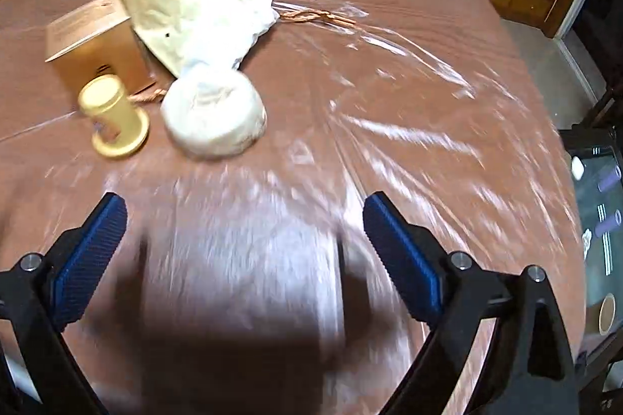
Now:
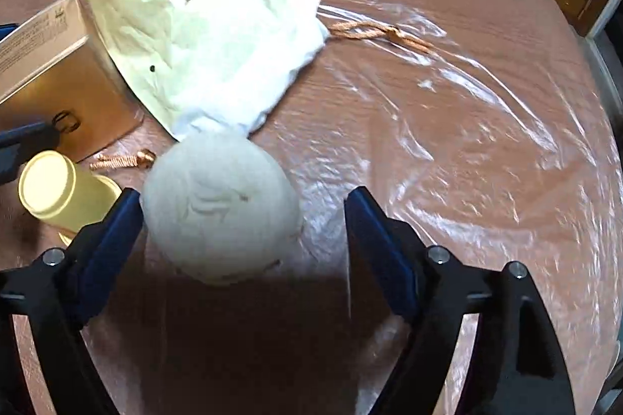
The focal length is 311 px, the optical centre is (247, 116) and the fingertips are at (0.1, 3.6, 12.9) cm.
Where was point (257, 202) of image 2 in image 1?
[237, 95]
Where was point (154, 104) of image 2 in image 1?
[167, 58]
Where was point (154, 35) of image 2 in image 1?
[169, 14]
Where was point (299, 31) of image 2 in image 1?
[258, 12]
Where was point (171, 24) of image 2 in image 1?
[180, 7]
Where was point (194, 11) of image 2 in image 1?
[194, 0]
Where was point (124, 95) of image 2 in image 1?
[145, 58]
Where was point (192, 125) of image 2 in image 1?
[193, 69]
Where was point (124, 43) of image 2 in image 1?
[148, 21]
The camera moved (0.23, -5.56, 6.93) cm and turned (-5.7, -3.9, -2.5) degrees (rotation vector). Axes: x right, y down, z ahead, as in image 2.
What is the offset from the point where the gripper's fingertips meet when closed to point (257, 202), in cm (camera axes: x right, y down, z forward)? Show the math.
Same point in image 1: (237, 95)
Lens distortion: small
With the camera's turn undone = (237, 95) rotated by (5.7, 3.9, 2.5) degrees = (260, 64)
Parallax in y = 64 - 202 = -138 px
Pixels from centre = 64 - 116 = -52 px
Depth = (focal length × move down - pixels from centre × move ahead) / parallax = (311 × (-5.56) - (-52) × 6.93) / (-138) = (-1729.16 - (-360.36)) / (-138) = -1368.8 / (-138) = 9.9 cm
Right of the camera = (x - centre x) × depth / focal length = (257 - 247) × 9.9 / 311 = 0.3 cm
Down from the camera = (y - centre y) × depth / focal length = (202 - 116) × 9.9 / 311 = 2.7 cm
From the fingertips = (right, down, depth) - fingertips = (0.3, 2.7, 9.9) - (0.1, 3.6, 12.9) = (0.2, -0.9, -3.0) cm
Between the fingers? maybe
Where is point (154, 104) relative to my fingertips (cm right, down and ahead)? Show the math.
Same point in image 1: (167, 58)
Lens distortion: small
With the camera's turn undone = (167, 58) rotated by (5.7, 3.9, 2.5) degrees = (191, 23)
Parallax in y = 23 - 104 = -81 px
Pixels from centre = 23 - 116 = -93 px
Depth = (focal length × move down - pixels from centre × move ahead) / parallax = (311 × (-5.56) - (-93) × 6.93) / (-81) = (-1729.16 - (-644.49)) / (-81) = -1084.67 / (-81) = 13.4 cm
Right of the camera ≈ -4.2 cm
Down from the camera ≈ -0.5 cm
From the fingertips = (right, down, depth) - fingertips = (-4.2, -0.5, 13.4) - (0.1, 3.6, 12.9) = (-4.3, -4.1, 0.5) cm
Between the fingers? no
